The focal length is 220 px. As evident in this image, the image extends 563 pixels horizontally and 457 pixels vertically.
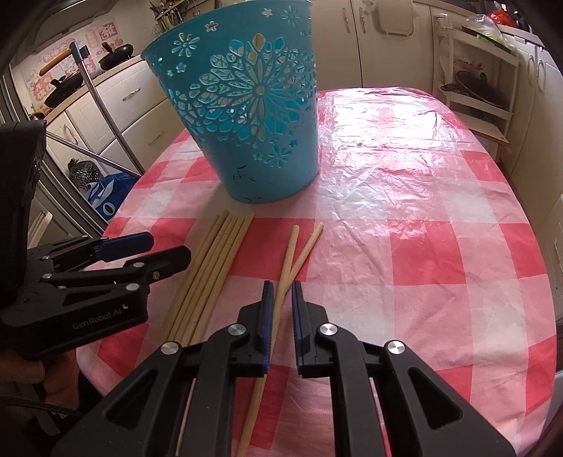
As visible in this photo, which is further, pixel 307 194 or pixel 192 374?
pixel 307 194

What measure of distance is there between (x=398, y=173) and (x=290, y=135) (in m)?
0.111

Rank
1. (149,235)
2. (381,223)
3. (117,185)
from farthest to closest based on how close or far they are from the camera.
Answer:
(117,185) > (149,235) > (381,223)

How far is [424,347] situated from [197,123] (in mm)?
203

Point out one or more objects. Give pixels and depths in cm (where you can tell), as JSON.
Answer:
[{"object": "teal openwork basket", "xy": [246, 116], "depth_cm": 12.3}, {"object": "white shelf rack", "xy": [479, 104]}, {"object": "red-and-white checked tablecloth", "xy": [405, 197], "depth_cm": 16.2}]

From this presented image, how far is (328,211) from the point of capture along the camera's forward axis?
17.2cm

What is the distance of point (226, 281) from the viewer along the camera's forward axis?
0.502 feet

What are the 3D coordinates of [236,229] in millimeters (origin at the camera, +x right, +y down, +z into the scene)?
(-39, -5, 180)

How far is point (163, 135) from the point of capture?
1.109 metres

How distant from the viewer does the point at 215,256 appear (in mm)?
169

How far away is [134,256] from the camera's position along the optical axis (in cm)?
19.2

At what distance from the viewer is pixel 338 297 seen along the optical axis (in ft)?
0.417

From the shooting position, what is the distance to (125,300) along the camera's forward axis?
0.075m

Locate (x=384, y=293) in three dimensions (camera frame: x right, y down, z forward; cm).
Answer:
(6.3, 3.6, 12.1)

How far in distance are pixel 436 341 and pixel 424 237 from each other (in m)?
0.077

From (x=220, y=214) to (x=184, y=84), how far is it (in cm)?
12.3

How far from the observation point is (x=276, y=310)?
0.428 feet

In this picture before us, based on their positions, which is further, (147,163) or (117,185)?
(147,163)
